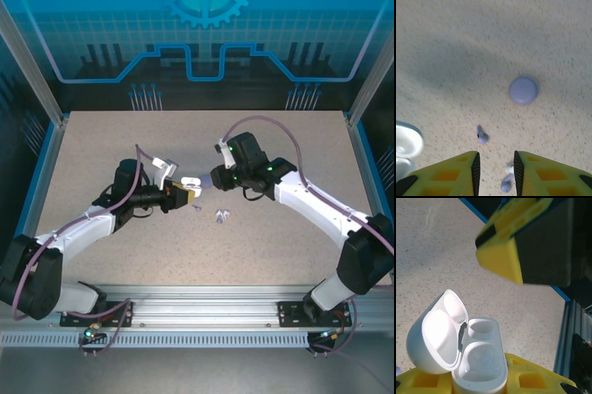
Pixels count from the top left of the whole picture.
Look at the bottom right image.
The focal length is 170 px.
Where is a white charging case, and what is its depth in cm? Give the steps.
Position in the image: (478, 365)
Edges: (423, 312), (503, 388)
Span in the image = √((503 - 423)² + (388 - 312)²) = 110 px
True span ≈ 4.0 cm
Depth = focal length × true span / span in the image = 170 × 4.0 / 110 = 6.2 cm
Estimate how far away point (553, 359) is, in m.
0.411
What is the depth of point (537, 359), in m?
0.379
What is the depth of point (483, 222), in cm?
64.9
